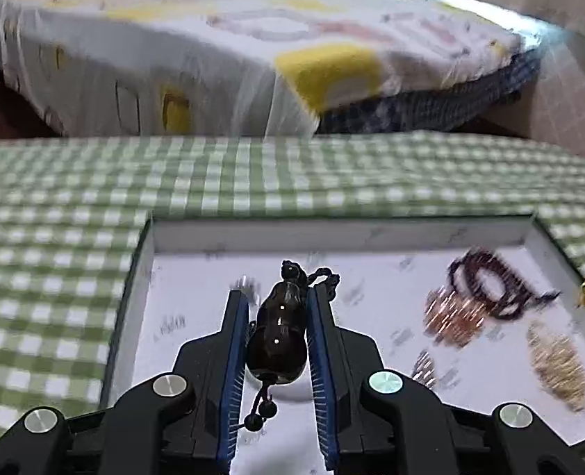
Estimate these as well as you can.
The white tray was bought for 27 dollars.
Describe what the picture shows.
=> A black gripper holds a dark, glossy pendant on a cord over a white tray with other small trinkets, set on a green and white checked cloth.
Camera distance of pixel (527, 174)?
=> 52.2 cm.
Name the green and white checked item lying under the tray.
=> A tablecloth
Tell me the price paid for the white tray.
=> 27 dollars
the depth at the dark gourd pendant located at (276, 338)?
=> 11.3 cm.
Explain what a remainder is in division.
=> A remainder is the amount left over when one whole number doesn't divide evenly into another.
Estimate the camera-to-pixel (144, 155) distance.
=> 46.3 cm.
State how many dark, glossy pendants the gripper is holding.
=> One
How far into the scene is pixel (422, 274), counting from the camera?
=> 32.5 cm.
